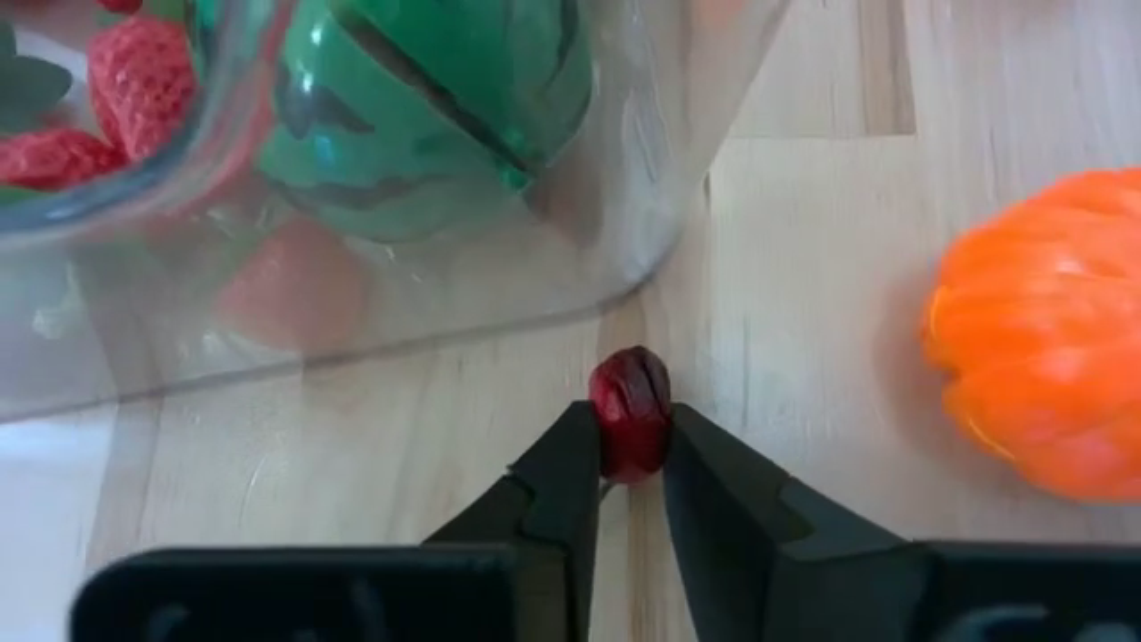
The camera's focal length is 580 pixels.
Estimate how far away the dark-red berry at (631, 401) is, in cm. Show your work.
Real size ~ 2.3 cm
Edges: (622, 350), (645, 476)
Size in the image = sqrt((645 - 622)**2 + (476 - 350)**2) = 128 px
Distance = focal length * real size / size in the image = 580 * 2.3 / 128 = 10.4 cm
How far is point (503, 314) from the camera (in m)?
0.123
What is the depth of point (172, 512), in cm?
12.2
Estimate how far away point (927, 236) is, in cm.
11.7
